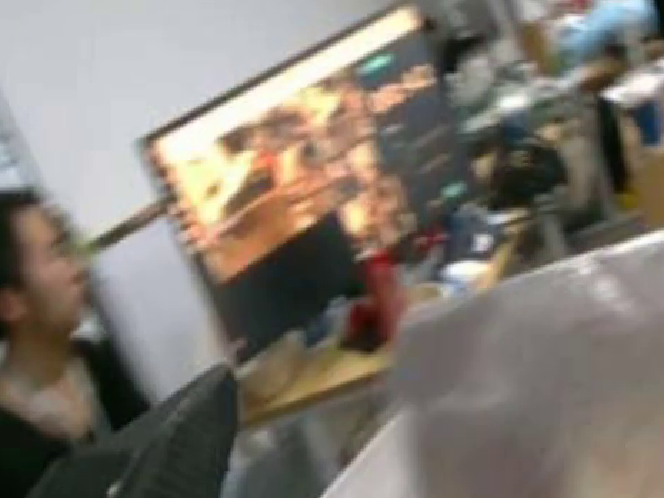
| lens-to-spot at <119, 164> distance (m) | 3.20 |
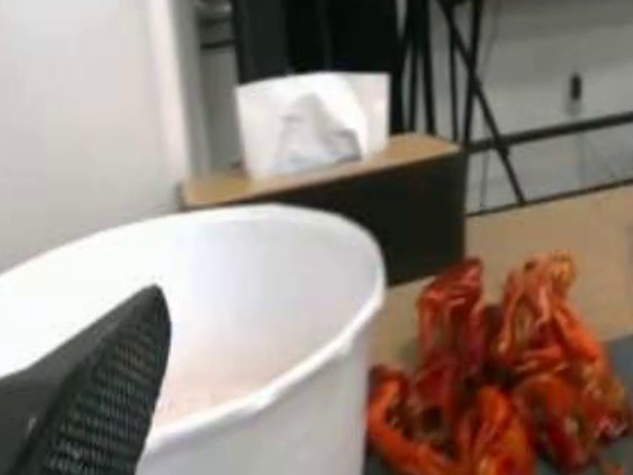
| lens-to-spot at <396, 409> distance (m) | 0.41 |
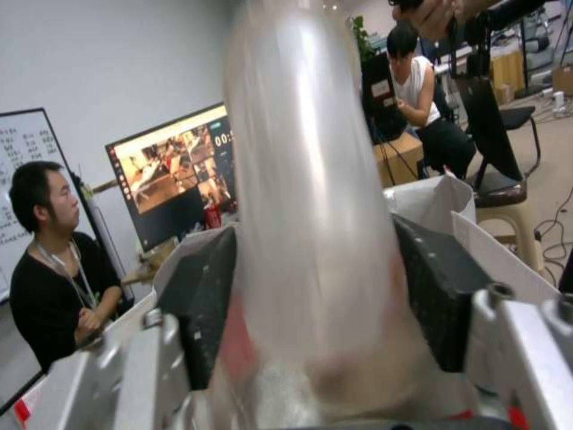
| lens-to-spot at <81, 307> distance (m) | 1.42 |
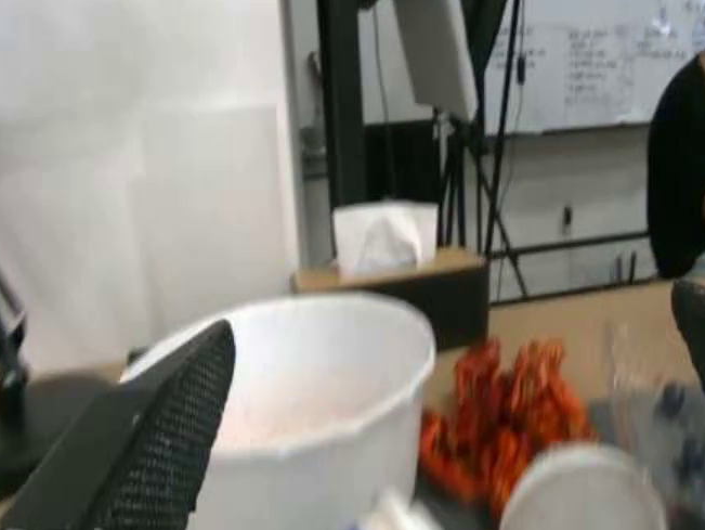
| lens-to-spot at <109, 25> distance (m) | 0.62 |
